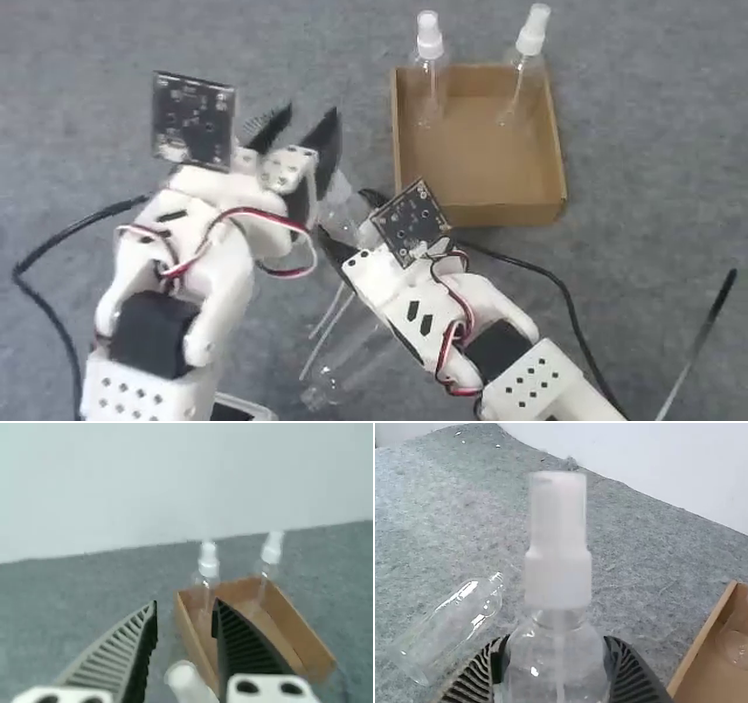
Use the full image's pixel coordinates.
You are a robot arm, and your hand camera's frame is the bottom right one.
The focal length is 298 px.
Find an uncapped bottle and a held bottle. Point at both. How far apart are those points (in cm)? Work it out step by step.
Uncapped bottle: pixel (452, 626), depth ≈ 26.8 cm
Held bottle: pixel (531, 672), depth ≈ 10.9 cm
Offset across the image ≈ 9.2 cm
Depth offset = 26.8 - 10.9 = 15.9 cm
Distance = sqrt(offset across the image^2 + depth offset^2) = sqrt(9.2^2 + 15.9^2) = 18.4 cm
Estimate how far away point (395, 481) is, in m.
0.434
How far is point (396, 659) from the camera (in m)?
0.243
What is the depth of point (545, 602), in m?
0.096
